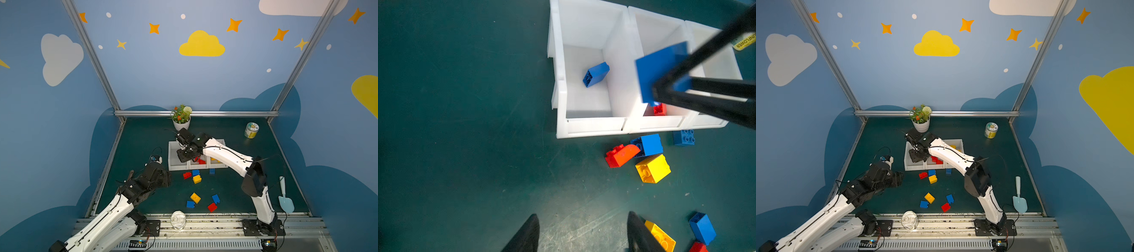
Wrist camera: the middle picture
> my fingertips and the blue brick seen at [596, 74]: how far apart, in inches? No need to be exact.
8 in away.
